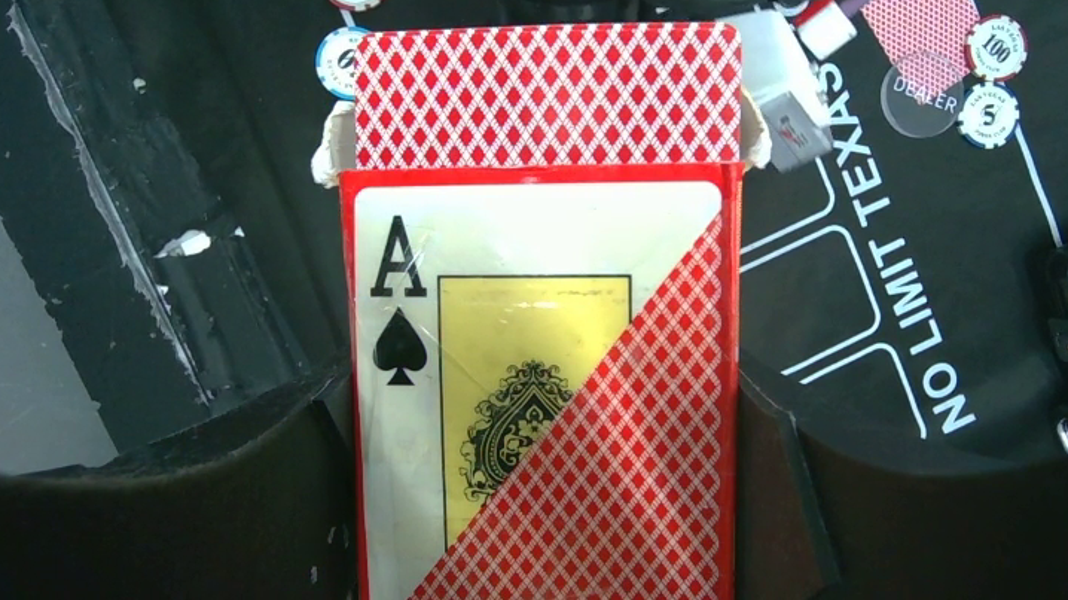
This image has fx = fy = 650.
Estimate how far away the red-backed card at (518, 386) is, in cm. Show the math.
Physical size ~ 6.1 cm
Edge pixels: (357, 389), (736, 382)
Apparent size = sqrt((736 - 357)**2 + (389 - 382)**2) = 379 px
Depth = focal length * physical size / apparent size = 650 * 6.1 / 379 = 10.5 cm
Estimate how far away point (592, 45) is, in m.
0.102
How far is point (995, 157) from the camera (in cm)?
39.2
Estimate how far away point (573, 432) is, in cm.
10.3
